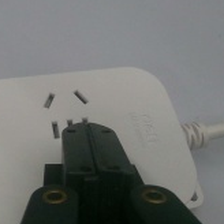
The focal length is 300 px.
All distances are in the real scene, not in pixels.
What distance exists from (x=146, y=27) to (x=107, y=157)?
146 millimetres

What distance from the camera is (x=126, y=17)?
207 millimetres

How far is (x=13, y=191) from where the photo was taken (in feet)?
0.33

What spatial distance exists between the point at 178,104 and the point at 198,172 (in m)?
0.04

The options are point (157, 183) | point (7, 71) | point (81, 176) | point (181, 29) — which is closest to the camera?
point (81, 176)

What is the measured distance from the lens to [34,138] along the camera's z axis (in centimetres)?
11.4

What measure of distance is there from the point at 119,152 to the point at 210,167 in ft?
0.31

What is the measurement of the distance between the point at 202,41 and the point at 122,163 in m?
0.15

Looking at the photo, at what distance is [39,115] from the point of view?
120 mm

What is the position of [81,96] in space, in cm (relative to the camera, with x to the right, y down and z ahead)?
(-1.4, -0.7, 12.9)

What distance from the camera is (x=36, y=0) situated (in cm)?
19.9

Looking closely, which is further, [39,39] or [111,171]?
[39,39]

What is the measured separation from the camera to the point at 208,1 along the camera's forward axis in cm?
23.1

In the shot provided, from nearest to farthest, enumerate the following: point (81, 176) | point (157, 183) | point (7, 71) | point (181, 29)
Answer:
1. point (81, 176)
2. point (157, 183)
3. point (7, 71)
4. point (181, 29)

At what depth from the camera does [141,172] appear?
11.7cm

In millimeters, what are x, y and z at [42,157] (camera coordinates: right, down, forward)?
(-26, 18, 111)

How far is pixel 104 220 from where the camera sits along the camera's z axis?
0.07 m

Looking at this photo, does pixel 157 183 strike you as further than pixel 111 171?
Yes

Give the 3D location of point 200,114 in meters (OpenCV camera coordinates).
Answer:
(0.047, 0.002, 0.178)

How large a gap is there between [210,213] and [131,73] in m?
0.08

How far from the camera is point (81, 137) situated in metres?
0.09

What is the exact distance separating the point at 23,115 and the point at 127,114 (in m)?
0.04
